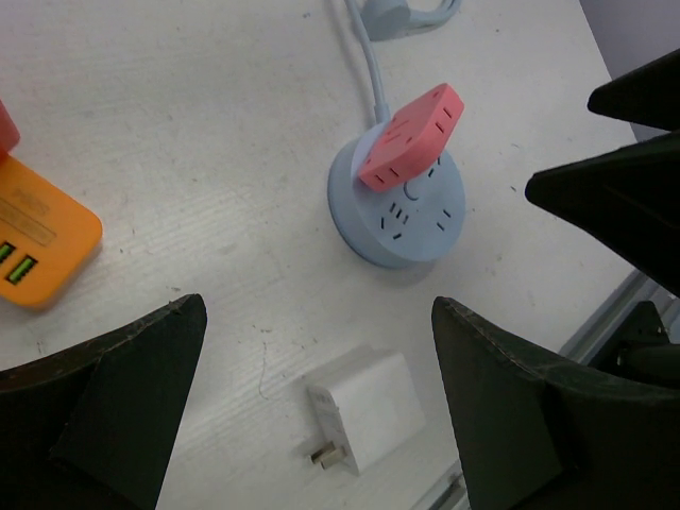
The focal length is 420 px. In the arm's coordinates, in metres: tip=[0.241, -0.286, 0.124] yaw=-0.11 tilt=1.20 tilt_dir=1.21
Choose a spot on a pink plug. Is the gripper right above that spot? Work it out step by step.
Pink plug: pixel (417, 135)
Going straight down, the gripper lands at: (226, 326)
Gap right in the image ≈ 0.070 m
Gap up in the image ≈ 0.097 m
Image right, in the arm's axes = (cos(yaw), sin(yaw)) = (cos(-0.11), sin(-0.11)) = (0.994, -0.110)
Image up, in the arm's axes = (-sin(yaw), cos(yaw)) = (0.110, 0.994)
Move = gap right × image right + gap up × image up = 0.070 × (0.994, -0.110) + 0.097 × (0.110, 0.994) = (0.080, 0.089) m
New position = tip + move = (0.241, -0.286) + (0.080, 0.089) = (0.321, -0.197) m
Length of the move = √(0.080² + 0.089²) = 0.120 m
Lined up (within 0.02 m)? 0.120 ≥ 0.02, so no
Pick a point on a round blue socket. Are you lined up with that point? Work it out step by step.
Round blue socket: pixel (407, 225)
Going straight down, the gripper lands at: (226, 326)
Gap right in the image ≈ 0.108 m
Gap up in the image ≈ 0.069 m
Image right, in the arm's axes = (cos(yaw), sin(yaw)) = (cos(-0.11), sin(-0.11)) = (0.994, -0.110)
Image up, in the arm's axes = (-sin(yaw), cos(yaw)) = (0.110, 0.994)
Move = gap right × image right + gap up × image up = 0.108 × (0.994, -0.110) + 0.069 × (0.110, 0.994) = (0.115, 0.057) m
New position = tip + move = (0.241, -0.286) + (0.115, 0.057) = (0.356, -0.229) m
Length of the move = √(0.115² + 0.057²) = 0.128 m
Lined up (within 0.02 m)? 0.128 ≥ 0.02, so no
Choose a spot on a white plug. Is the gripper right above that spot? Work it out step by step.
White plug: pixel (362, 393)
Going straight down, the gripper lands at: (226, 326)
Gap right in the image ≈ 0.074 m
Gap up in the image ≈ -0.037 m
Image right, in the arm's axes = (cos(yaw), sin(yaw)) = (cos(-0.11), sin(-0.11)) = (0.994, -0.110)
Image up, in the arm's axes = (-sin(yaw), cos(yaw)) = (0.110, 0.994)
Move = gap right × image right + gap up × image up = 0.074 × (0.994, -0.110) + (-0.037) × (0.110, 0.994) = (0.069, -0.045) m
New position = tip + move = (0.241, -0.286) + (0.069, -0.045) = (0.310, -0.331) m
Length of the move = √(0.069² + (-0.045)²) = 0.082 m
Lined up (within 0.02 m)? 0.082 ≥ 0.02, so no
